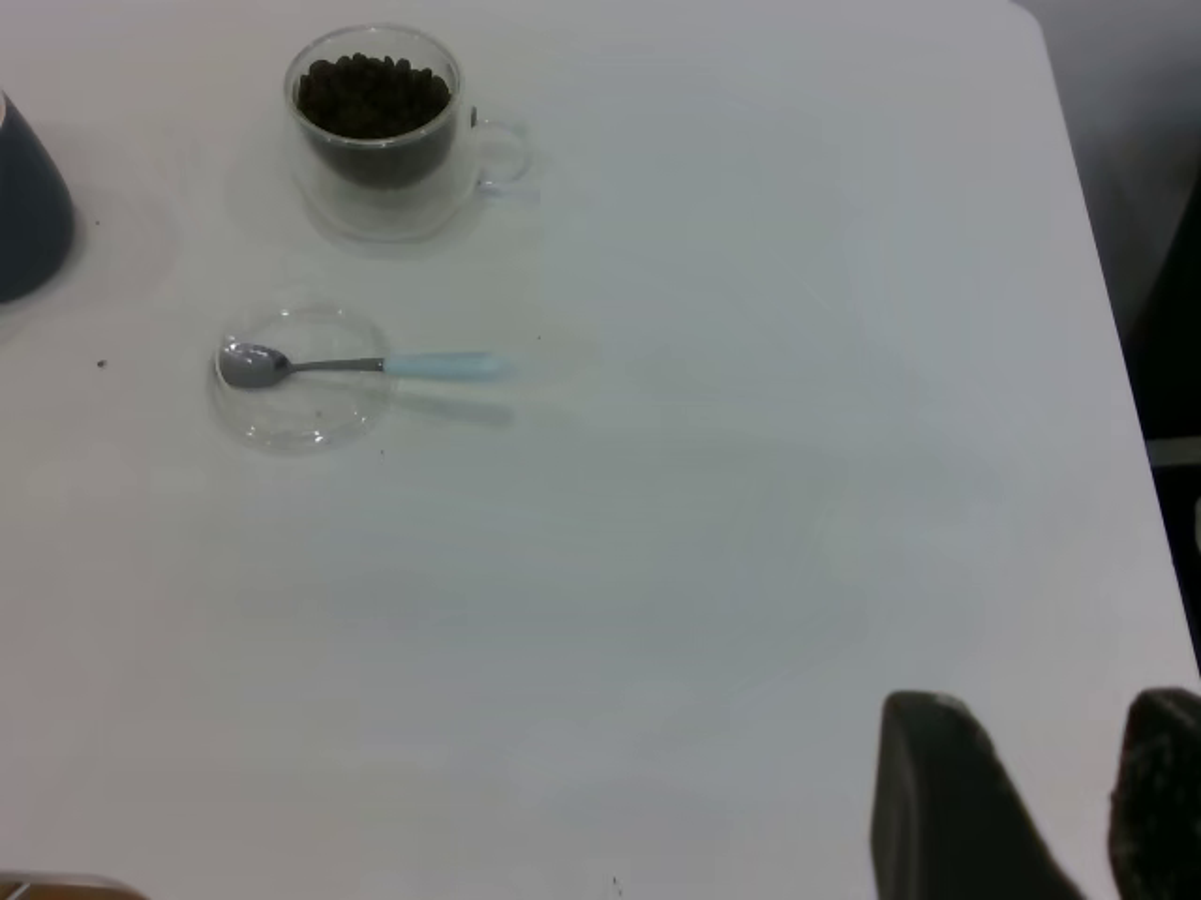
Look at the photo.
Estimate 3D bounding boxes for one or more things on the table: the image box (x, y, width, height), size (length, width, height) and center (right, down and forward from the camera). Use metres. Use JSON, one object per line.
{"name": "glass cup", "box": [283, 24, 248, 216], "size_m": [0.126, 0.093, 0.073], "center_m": [-0.100, -0.174, 0.609]}

